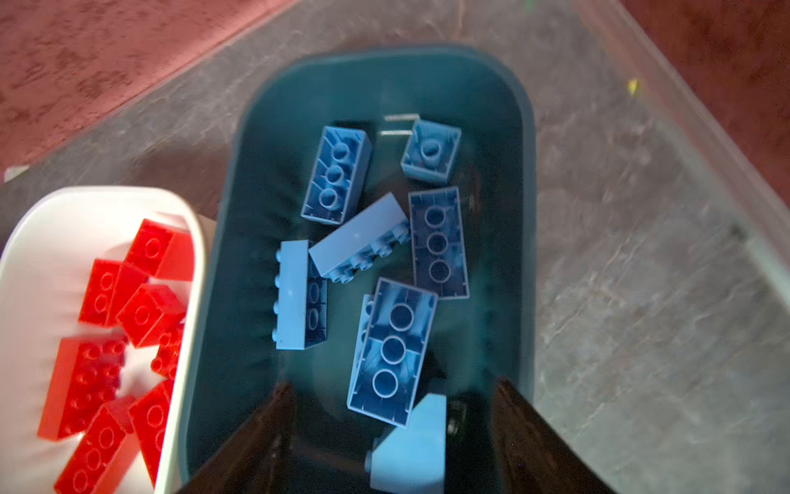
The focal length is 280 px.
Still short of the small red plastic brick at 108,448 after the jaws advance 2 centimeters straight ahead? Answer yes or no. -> yes
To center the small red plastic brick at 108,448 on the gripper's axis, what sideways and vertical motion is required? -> It's 19.6 centimeters to the left and 12.2 centimeters down.
